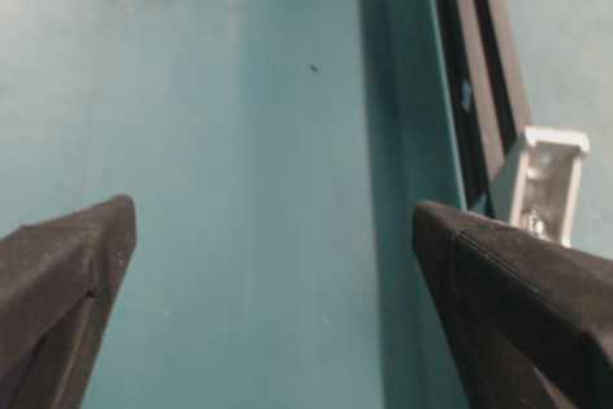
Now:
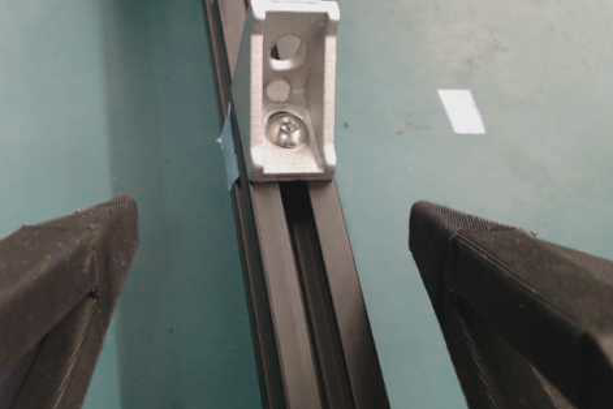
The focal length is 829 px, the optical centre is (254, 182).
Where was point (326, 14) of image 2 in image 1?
[578, 146]
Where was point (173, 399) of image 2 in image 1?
[424, 407]
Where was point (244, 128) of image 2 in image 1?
[502, 218]
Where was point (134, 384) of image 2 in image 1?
[396, 393]
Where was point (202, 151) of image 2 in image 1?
hidden
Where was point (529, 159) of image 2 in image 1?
out of view
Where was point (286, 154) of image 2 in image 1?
hidden
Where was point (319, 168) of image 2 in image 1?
hidden
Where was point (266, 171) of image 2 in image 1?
hidden
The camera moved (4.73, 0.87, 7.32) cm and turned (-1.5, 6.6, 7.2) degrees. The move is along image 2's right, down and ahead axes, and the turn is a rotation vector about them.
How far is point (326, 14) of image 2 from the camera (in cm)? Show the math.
Match in image 1: (578, 146)
Lens distortion: small
Without the rotation = (578, 146) rotated by (1.5, -6.6, -7.2) degrees = (465, 93)
Disparity in x = 465 − 326 = 139 px
Pixels from centre = 465 − 254 = 211 px
Depth = (focal length × move right − pixels from centre × move ahead) / disparity = (829 × 4.73 − 211 × 7.32) / 139 = (3921.17 − 1544.52) / 139 = 2376.65 / 139 = 17.1 cm
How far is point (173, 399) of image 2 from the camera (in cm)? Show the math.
Match in image 1: (424, 407)
Lens distortion: small
Without the rotation = (424, 407) rotated by (1.5, -6.6, -7.2) degrees = (351, 363)
Disparity in x = 351 − 173 = 178 px
Pixels from centre = 351 − 254 = 97 px
Depth = (focal length × move right − pixels from centre × move ahead) / disparity = (829 × 4.73 − 97 × 7.32) / 178 = (3921.17 − 710.04) / 178 = 3211.13 / 178 = 18.0 cm
